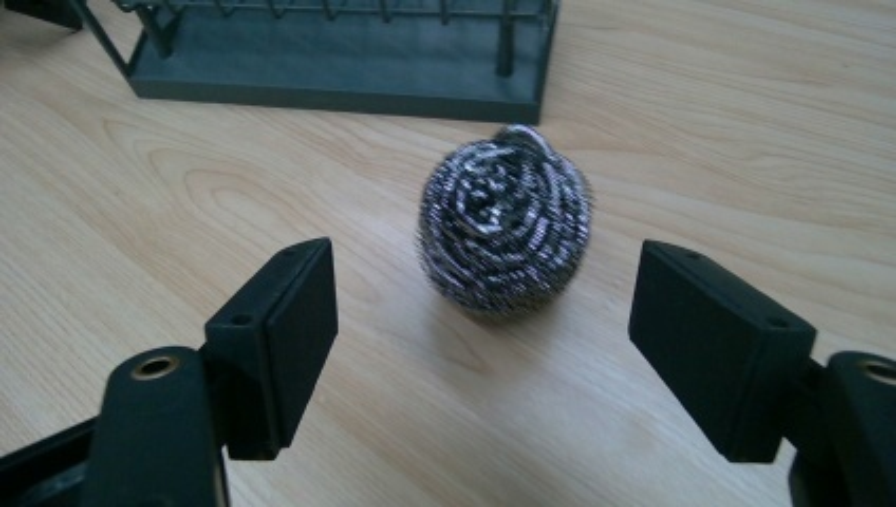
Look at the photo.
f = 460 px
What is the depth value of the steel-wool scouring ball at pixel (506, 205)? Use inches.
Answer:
5.1
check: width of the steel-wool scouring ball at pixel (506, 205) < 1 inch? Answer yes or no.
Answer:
no
